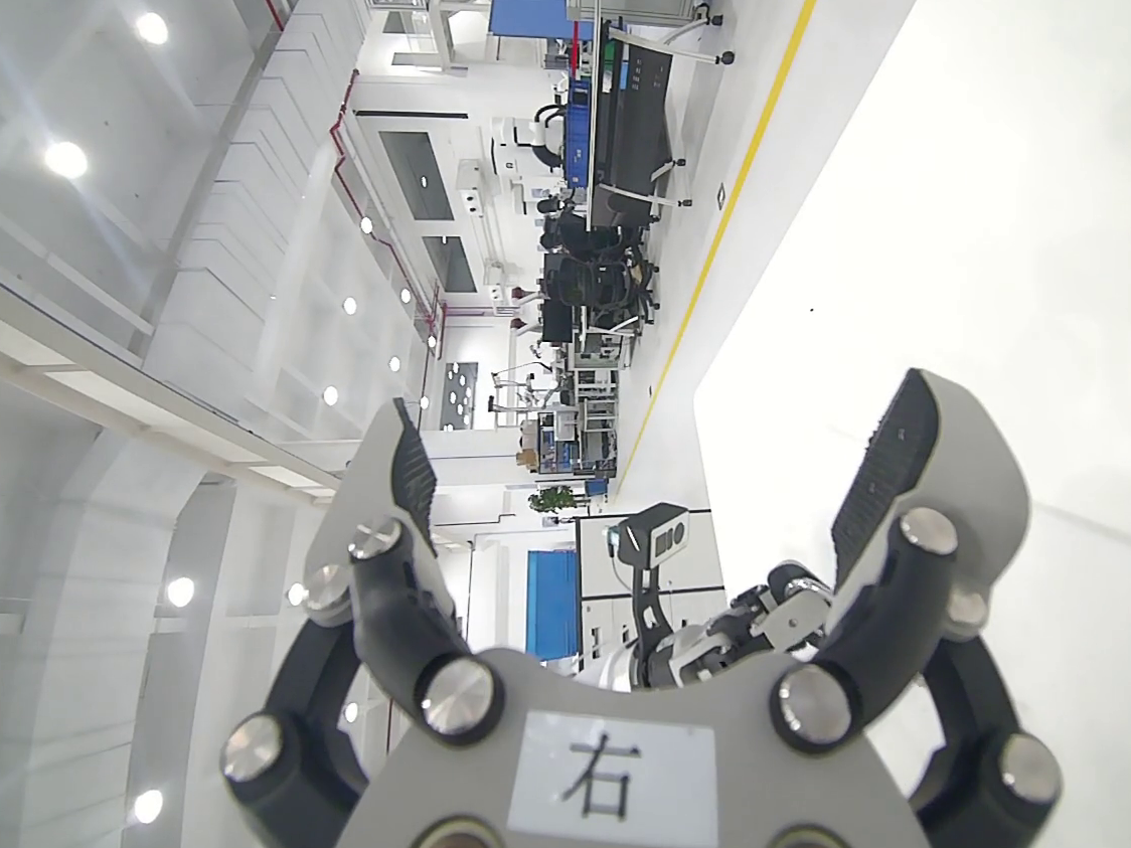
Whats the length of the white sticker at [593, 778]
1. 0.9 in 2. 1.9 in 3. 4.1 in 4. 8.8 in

1. 0.9 in

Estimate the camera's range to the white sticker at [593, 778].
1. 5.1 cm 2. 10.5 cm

1. 5.1 cm

